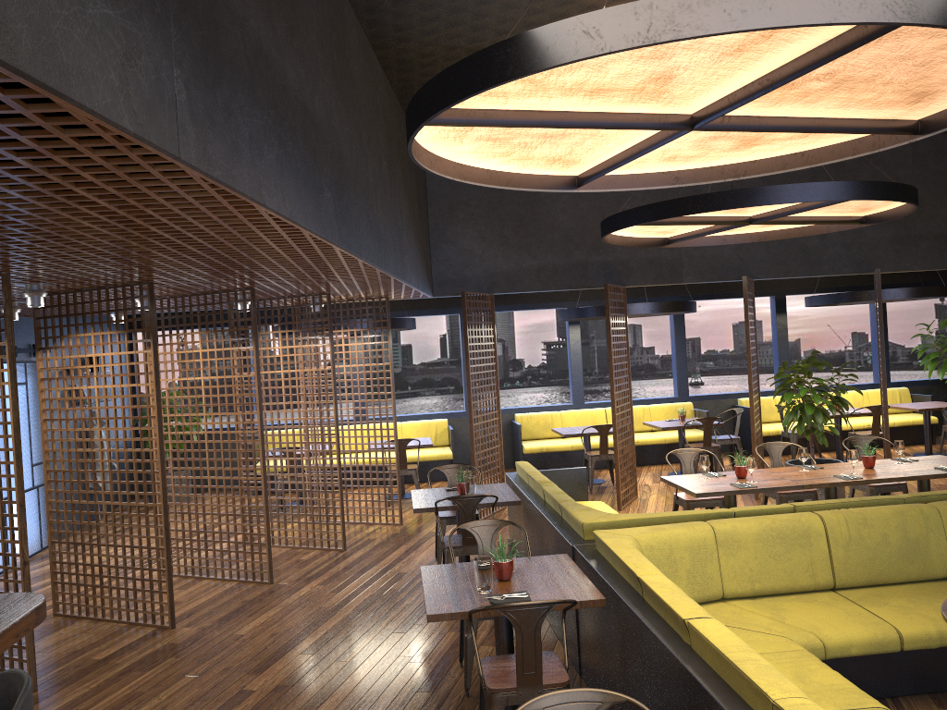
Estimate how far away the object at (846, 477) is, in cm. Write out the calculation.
Opposite edges: (833, 476), (862, 477)
Actual span: about 24.1 cm
Span in pixels = sqrt((862 - 833)^2 + (477 - 476)^2) = 29 px
Focal length: about 820 px
Distance = focal length * actual span / span in pixels = 820 * 24.1 / 29 = 681.4 cm
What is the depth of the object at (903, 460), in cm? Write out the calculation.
Opposite edges: (893, 459), (916, 458)
Actual span: about 21.5 cm
Span in pixels = sqrt((916 - 893)^2 + (459 - 458)^2) = 23 px
Distance = focal length * actual span / span in pixels = 820 * 21.5 / 23 = 766.5 cm
